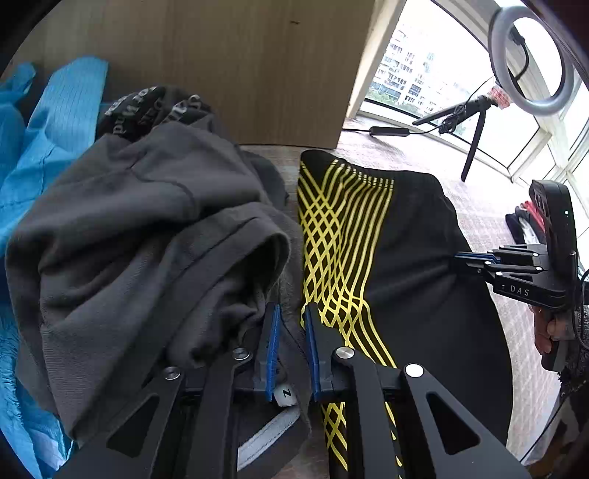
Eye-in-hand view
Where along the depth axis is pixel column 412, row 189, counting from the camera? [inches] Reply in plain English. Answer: Pixel column 412, row 189 is at a depth of 8.0 inches.
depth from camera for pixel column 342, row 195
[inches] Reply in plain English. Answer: As far as I can tell, pixel column 342, row 195 is 7.3 inches from the camera.
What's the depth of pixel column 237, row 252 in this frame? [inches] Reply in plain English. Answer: In camera coordinates, pixel column 237, row 252 has a depth of 3.5 inches.
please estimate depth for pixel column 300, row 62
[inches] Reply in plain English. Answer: As far as I can tell, pixel column 300, row 62 is 6.6 inches from the camera.
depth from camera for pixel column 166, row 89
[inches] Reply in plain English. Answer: The range from the camera to pixel column 166, row 89 is 4.1 inches.
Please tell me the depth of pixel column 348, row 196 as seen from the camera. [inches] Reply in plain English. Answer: The picture puts pixel column 348, row 196 at a depth of 7.3 inches.
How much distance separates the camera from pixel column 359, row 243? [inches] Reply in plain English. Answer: Pixel column 359, row 243 has a depth from the camera of 6.8 inches.
